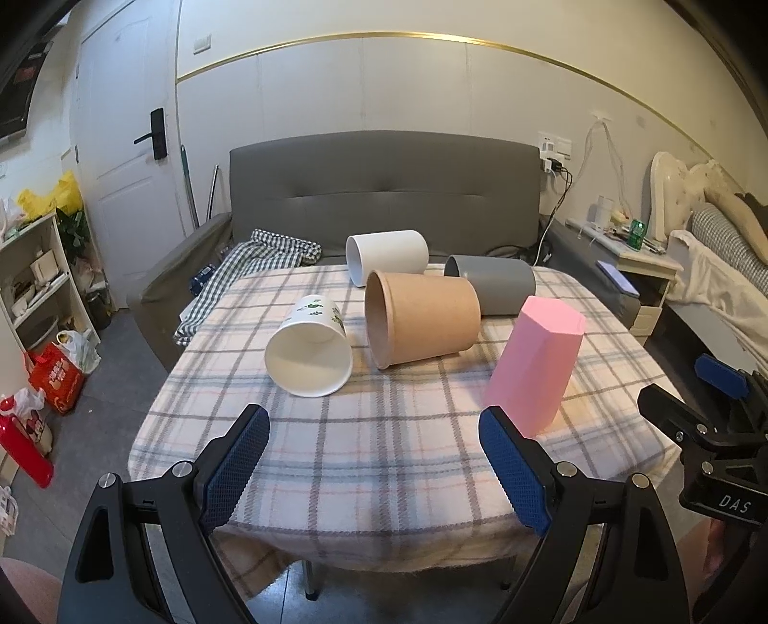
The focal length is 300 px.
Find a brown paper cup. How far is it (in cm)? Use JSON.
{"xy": [417, 317], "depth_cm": 22.8}
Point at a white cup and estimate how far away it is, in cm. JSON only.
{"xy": [307, 356], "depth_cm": 24.3}
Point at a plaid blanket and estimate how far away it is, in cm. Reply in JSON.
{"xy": [374, 475], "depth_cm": 18.3}
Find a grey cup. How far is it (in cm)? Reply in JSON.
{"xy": [502, 282], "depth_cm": 30.1}
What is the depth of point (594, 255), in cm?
70.8
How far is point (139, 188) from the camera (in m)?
0.982
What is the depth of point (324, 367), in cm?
24.4
